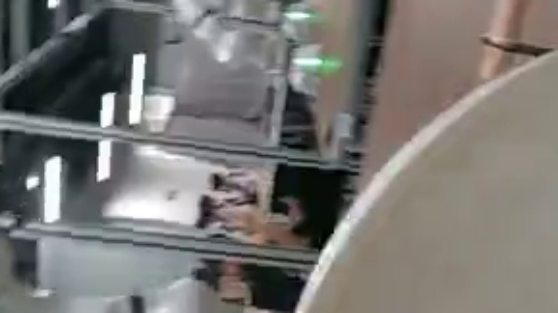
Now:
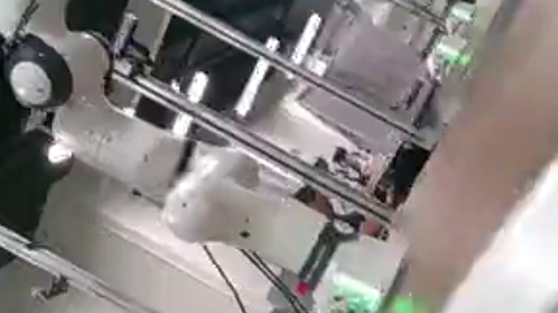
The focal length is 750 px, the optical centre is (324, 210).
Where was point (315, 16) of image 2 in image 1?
[138, 56]
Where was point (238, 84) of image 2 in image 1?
[88, 157]
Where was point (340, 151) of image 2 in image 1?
[216, 178]
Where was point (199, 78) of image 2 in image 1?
[51, 169]
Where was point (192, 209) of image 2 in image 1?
out of view
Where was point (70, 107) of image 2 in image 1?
out of view
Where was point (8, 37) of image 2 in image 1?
out of view
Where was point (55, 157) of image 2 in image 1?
out of view
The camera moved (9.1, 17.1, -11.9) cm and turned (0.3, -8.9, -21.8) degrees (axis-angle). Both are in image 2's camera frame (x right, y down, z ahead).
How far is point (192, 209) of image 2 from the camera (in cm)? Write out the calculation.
Same point in image 1: out of view, so can't triangulate
Depth by eye ≈ 116.2 cm
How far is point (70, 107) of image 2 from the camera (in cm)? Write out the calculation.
Same point in image 1: out of view, so can't triangulate
Depth by eye ≈ 122.2 cm
